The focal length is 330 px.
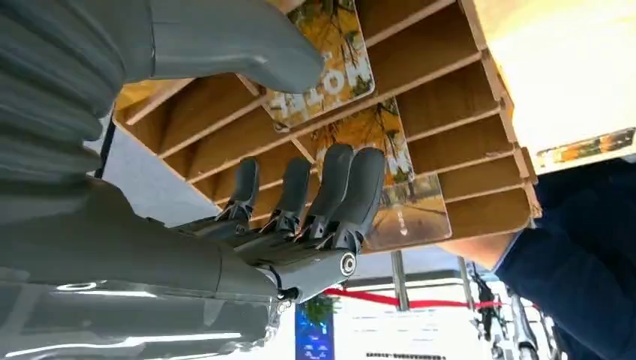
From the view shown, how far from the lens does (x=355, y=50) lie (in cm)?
12.3

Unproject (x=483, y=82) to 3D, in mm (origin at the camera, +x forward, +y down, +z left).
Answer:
(144, -45, -74)

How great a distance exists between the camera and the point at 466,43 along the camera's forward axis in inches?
4.99

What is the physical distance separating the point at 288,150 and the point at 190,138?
0.194 ft

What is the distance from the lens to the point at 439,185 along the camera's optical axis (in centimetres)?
18.3

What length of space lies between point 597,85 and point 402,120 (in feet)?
0.771

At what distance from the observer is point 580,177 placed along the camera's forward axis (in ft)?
2.049

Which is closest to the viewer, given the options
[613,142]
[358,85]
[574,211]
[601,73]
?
[358,85]

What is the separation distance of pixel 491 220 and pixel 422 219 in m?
0.042

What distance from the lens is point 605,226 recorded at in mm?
552

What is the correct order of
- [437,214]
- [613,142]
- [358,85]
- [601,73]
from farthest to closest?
[613,142]
[601,73]
[437,214]
[358,85]

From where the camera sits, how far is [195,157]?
217 millimetres

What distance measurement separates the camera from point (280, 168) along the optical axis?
20.8 cm

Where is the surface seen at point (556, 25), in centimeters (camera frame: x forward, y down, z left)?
(21.7, -10.6, -16.1)

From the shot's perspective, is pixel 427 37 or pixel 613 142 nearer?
pixel 427 37

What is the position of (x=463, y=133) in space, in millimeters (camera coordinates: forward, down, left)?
(168, -25, -75)

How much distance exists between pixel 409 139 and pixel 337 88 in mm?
51

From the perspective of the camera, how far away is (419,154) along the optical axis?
17.6cm

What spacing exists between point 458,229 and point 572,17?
16.0cm

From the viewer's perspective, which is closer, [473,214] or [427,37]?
[427,37]

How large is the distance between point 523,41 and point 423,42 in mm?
141

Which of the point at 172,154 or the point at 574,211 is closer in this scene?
the point at 172,154

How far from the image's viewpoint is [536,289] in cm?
52.0
